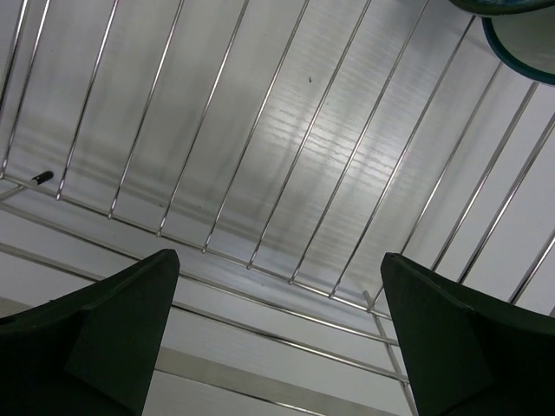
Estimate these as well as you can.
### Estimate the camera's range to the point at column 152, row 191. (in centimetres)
About 22 centimetres from the camera.

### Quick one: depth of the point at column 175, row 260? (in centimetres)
It's 15 centimetres away.

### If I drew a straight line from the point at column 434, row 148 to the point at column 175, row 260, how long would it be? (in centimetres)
That's roughly 19 centimetres.

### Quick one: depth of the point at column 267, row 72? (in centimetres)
I'd say 21 centimetres.

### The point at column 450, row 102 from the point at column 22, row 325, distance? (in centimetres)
Around 25 centimetres.

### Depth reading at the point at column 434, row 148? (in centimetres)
It's about 24 centimetres away.

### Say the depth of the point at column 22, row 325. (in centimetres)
7 centimetres, roughly.

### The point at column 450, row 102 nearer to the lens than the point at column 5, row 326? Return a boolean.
false

